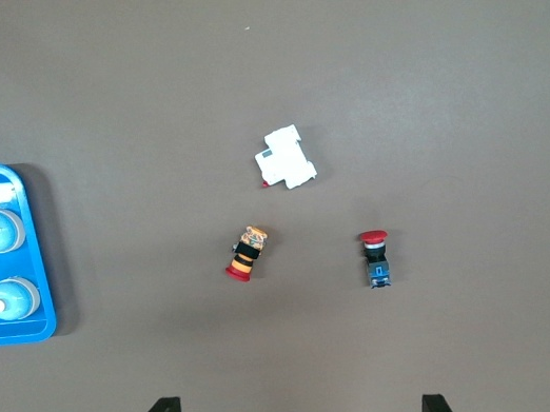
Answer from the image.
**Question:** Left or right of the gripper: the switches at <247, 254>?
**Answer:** left

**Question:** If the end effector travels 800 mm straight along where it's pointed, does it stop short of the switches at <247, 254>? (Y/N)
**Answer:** N

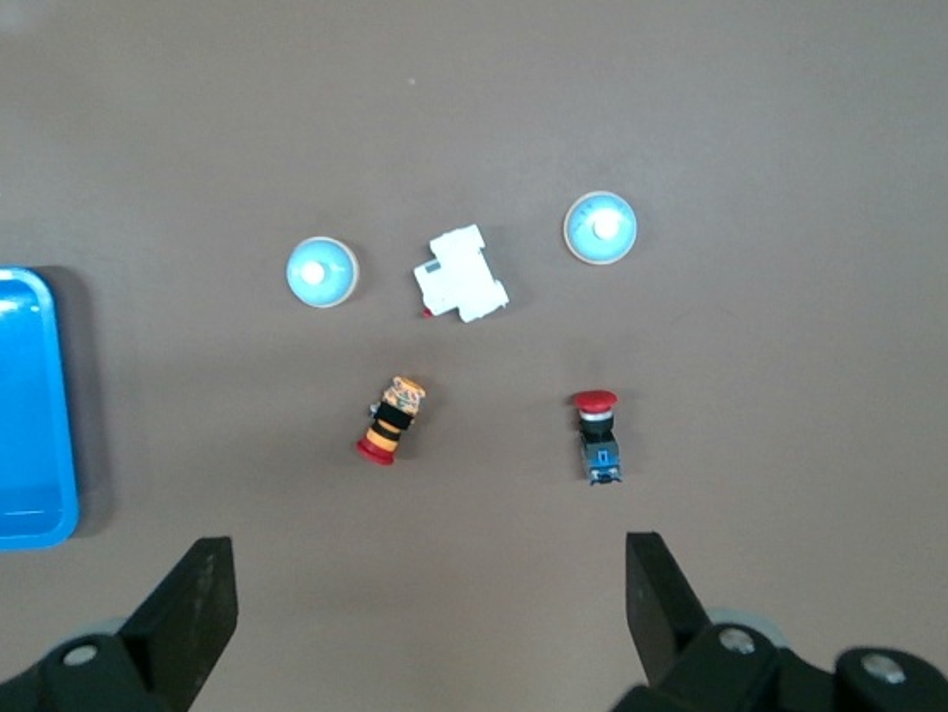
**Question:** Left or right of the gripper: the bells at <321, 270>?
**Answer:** left

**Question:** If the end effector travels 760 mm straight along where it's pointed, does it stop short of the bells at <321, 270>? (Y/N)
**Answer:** N

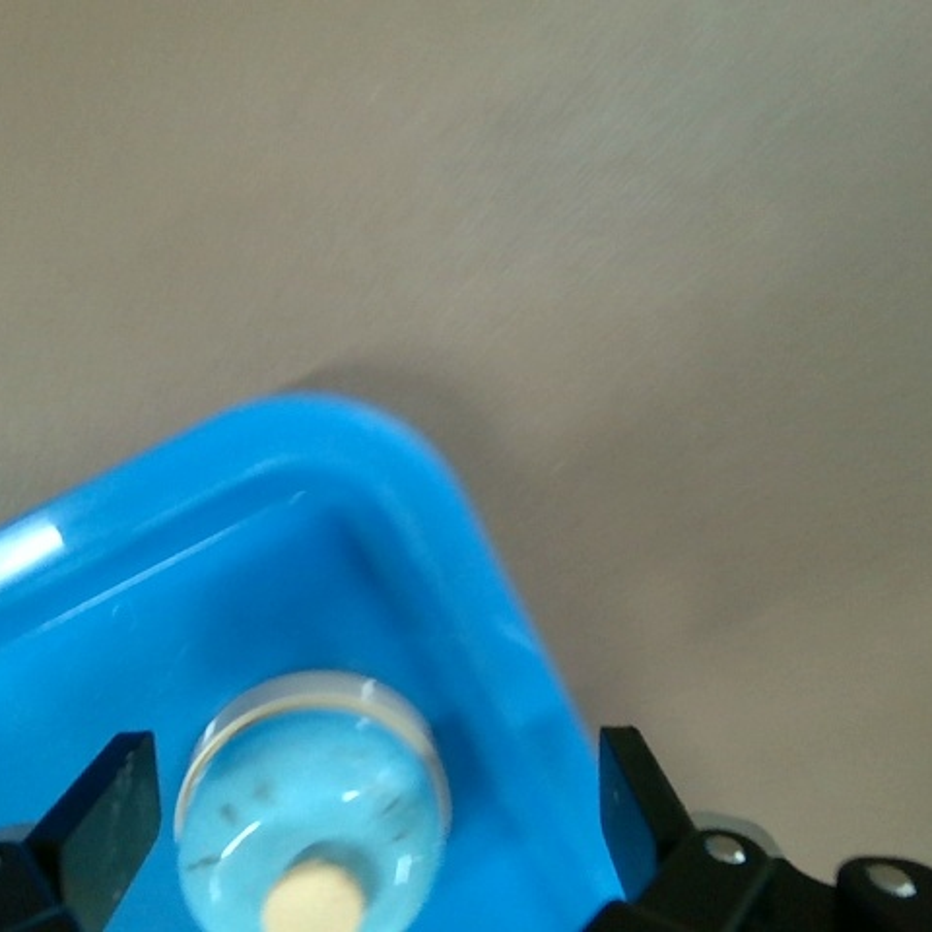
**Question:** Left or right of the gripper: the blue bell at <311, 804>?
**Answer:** left

